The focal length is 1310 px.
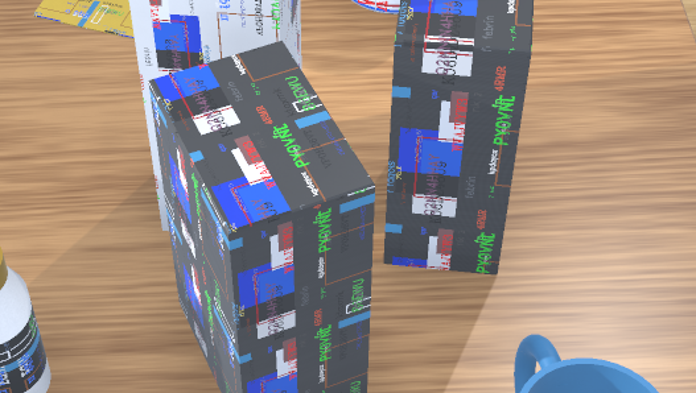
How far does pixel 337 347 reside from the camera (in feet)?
2.02

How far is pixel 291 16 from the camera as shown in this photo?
66.1 cm

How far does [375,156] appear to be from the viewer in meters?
0.78

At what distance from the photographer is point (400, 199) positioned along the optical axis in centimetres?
68.6

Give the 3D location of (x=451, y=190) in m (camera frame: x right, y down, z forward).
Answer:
(0.052, -0.003, 0.676)

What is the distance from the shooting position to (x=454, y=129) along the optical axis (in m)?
0.64

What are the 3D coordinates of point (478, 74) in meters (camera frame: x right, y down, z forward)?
(0.060, -0.057, 0.616)

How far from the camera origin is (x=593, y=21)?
2.841 ft

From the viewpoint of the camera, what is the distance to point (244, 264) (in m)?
0.54

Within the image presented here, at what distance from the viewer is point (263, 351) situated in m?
0.59

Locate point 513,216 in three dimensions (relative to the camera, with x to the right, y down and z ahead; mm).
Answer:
(93, 12, 752)

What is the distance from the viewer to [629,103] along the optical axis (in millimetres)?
815
